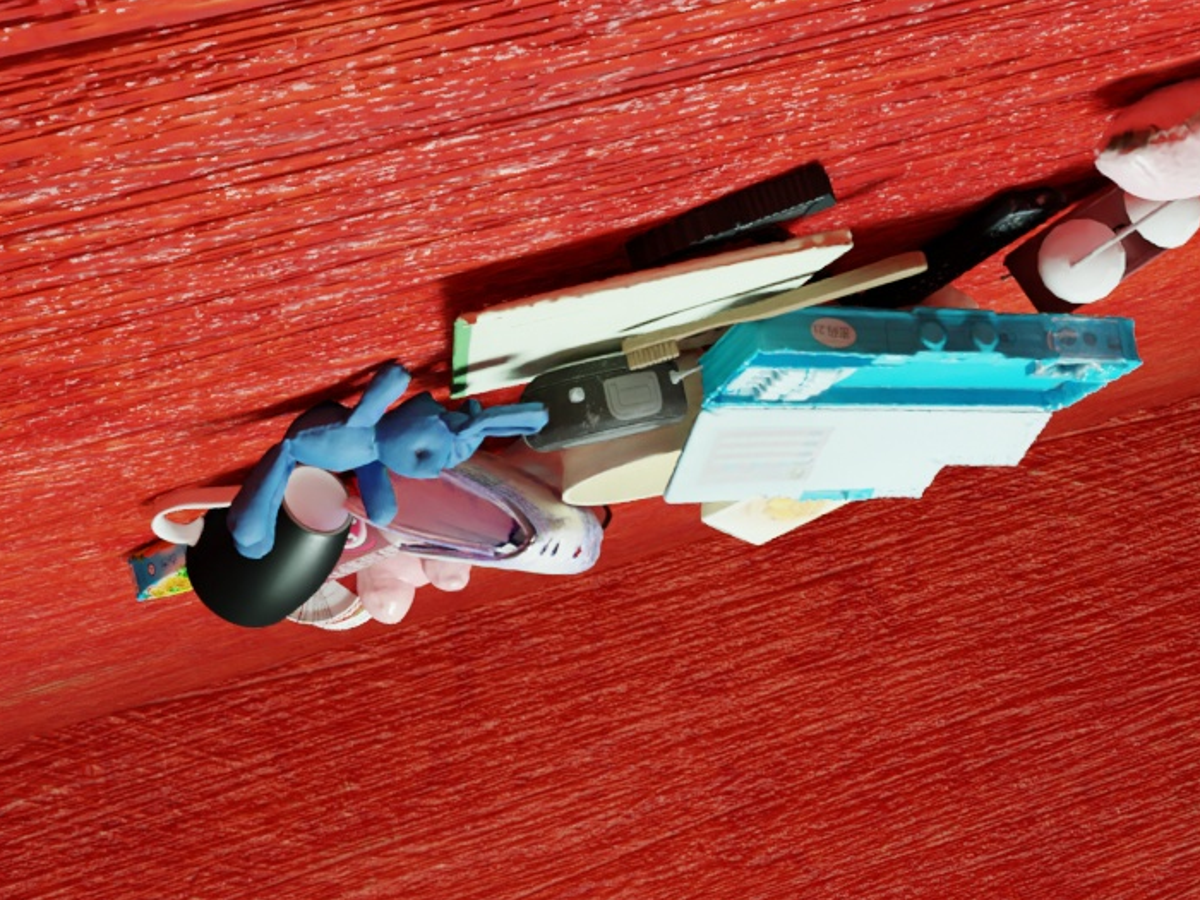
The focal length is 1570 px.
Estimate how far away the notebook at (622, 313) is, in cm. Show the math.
Opposite edges: (452, 351), (846, 252)
True size across the view ≈ 20.9 cm
Size in the image = √((846 − 452)² + (351 − 252)²) = 406 px
Depth = focal length × true size / size in the image = 1570 × 20.9 / 406 = 80.8 cm
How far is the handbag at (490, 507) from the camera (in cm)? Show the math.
Opposite edges: (397, 496), (602, 530)
True size across the view ≈ 13.2 cm
Size in the image = √((602 − 397)² + (530 − 496)²) = 208 px
Depth = focal length × true size / size in the image = 1570 × 13.2 / 208 = 99.6 cm
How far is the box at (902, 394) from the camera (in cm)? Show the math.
Opposite edges: (700, 373), (1141, 364)
True size across the view ≈ 25.1 cm
Size in the image = √((1141 − 700)² + (373 − 364)²) = 441 px
Depth = focal length × true size / size in the image = 1570 × 25.1 / 441 = 89.4 cm
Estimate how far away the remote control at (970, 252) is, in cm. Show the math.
Opposite edges: (867, 307), (1053, 188)
True size across the view ≈ 12.7 cm
Size in the image = √((1053 − 867)² + (307 − 188)²) = 221 px
Depth = focal length × true size / size in the image = 1570 × 12.7 / 221 = 90.2 cm
